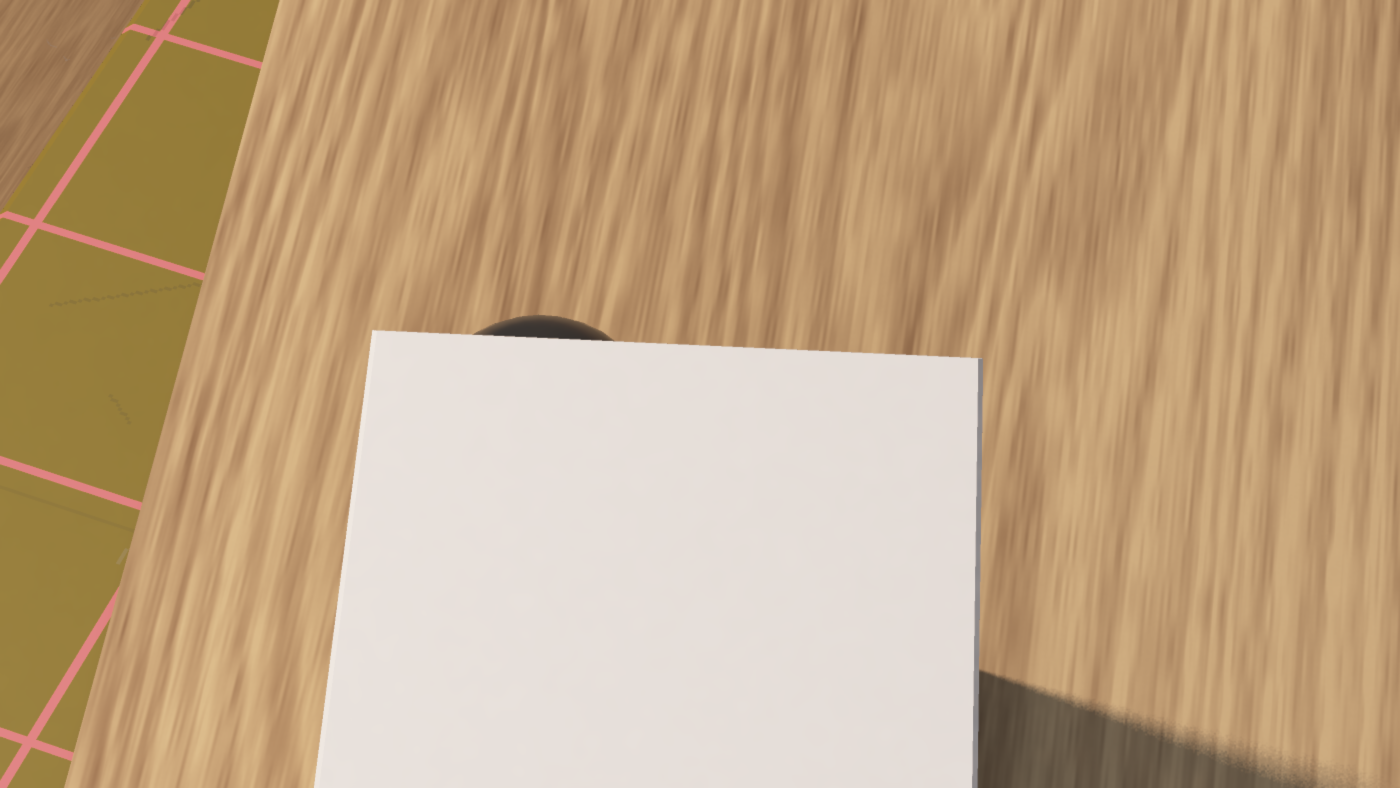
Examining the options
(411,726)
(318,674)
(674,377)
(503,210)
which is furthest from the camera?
(503,210)

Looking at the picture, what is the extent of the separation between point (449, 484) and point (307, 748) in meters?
0.082

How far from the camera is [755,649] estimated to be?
656 millimetres

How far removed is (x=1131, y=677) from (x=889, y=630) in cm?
10.2

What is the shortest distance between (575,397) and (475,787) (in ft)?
0.238

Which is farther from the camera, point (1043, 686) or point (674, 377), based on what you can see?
point (1043, 686)

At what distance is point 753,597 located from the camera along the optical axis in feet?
2.171

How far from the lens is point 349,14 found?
2.776ft

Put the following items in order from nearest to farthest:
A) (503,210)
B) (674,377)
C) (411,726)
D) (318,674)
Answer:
(411,726) → (674,377) → (318,674) → (503,210)

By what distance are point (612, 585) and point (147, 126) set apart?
202 mm

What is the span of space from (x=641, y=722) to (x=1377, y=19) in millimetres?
268

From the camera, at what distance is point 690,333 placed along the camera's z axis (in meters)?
0.797

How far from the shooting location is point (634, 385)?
687mm

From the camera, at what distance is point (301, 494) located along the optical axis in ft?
2.534

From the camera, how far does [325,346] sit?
0.794 meters

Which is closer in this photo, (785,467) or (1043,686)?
(785,467)

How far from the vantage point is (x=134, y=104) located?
2.729 feet

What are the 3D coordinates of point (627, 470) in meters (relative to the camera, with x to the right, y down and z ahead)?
(-0.011, 0.011, 0.677)

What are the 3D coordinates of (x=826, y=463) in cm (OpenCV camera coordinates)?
(1.9, 1.0, 67.8)

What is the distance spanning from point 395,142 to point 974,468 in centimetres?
18.4

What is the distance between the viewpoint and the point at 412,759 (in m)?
0.643

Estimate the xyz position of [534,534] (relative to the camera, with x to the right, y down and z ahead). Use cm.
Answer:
(-2.4, 2.1, 66.9)
